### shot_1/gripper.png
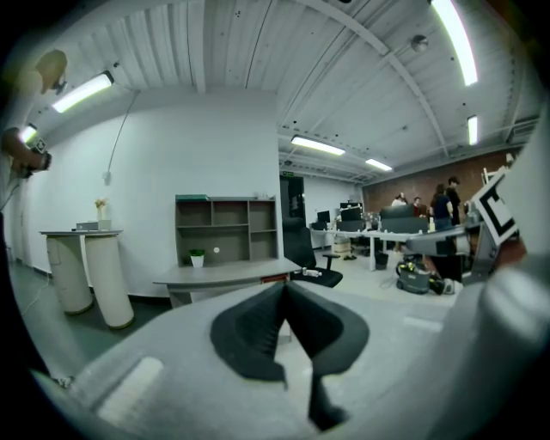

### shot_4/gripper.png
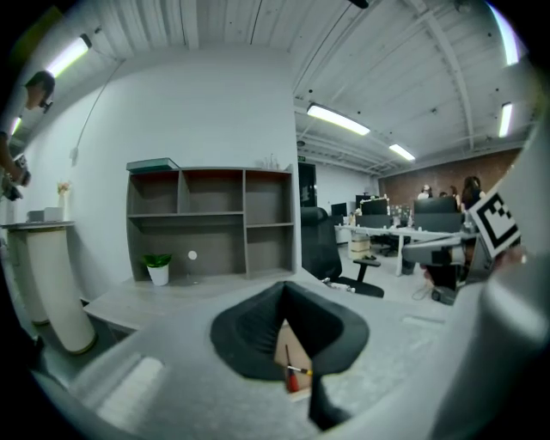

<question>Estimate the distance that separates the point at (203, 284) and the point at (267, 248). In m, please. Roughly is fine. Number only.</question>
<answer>0.4</answer>
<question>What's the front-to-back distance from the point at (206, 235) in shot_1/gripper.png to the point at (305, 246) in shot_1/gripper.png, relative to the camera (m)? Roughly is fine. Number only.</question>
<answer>0.6</answer>
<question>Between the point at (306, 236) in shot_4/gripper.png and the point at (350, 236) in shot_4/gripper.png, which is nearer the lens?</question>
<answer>point at (306, 236) in shot_4/gripper.png</answer>
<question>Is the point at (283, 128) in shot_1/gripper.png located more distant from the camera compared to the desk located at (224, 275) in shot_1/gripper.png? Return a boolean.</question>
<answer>True</answer>
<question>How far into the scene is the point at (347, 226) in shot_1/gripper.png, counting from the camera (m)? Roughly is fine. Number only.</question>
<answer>2.8</answer>
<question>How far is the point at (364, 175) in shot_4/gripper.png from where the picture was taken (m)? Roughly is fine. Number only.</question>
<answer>4.3</answer>
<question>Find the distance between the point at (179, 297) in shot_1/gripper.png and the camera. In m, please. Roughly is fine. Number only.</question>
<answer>0.8</answer>
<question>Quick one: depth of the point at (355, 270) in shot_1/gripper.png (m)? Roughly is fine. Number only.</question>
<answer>2.3</answer>
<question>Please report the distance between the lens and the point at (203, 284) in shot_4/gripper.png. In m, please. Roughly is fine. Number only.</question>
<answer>0.5</answer>
